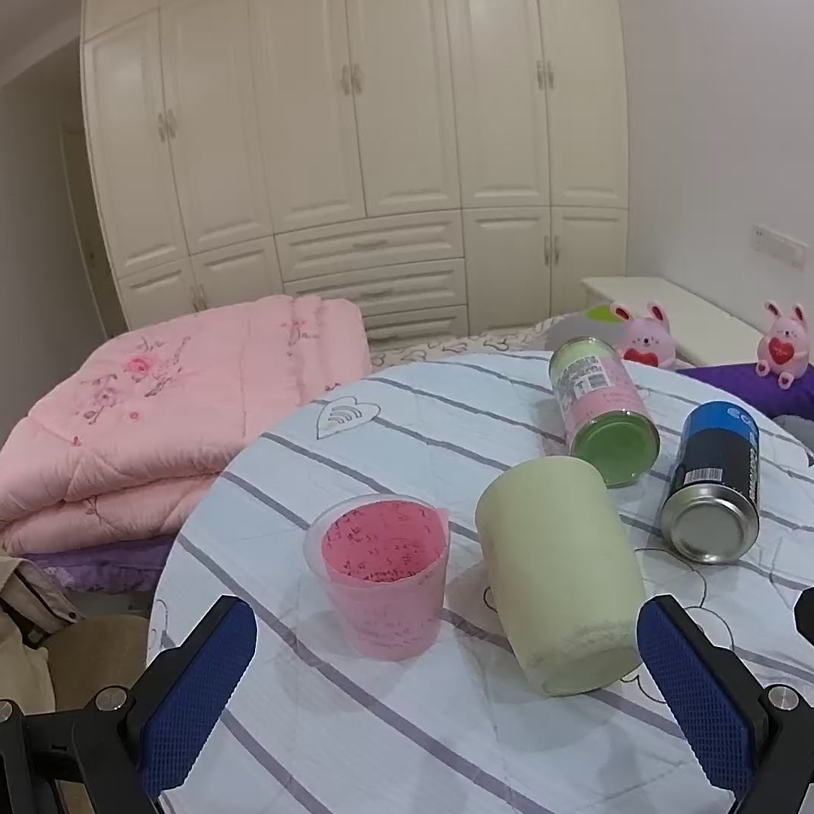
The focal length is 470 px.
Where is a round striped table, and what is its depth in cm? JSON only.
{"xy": [424, 785], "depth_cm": 17.3}
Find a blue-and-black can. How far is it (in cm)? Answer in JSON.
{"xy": [718, 484], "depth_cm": 23.3}
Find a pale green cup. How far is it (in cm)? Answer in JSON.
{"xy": [560, 574], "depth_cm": 19.7}
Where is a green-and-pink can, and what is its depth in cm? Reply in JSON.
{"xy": [601, 416], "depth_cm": 29.9}
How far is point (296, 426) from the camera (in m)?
0.426
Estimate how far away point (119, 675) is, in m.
0.497
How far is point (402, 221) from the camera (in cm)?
174.9
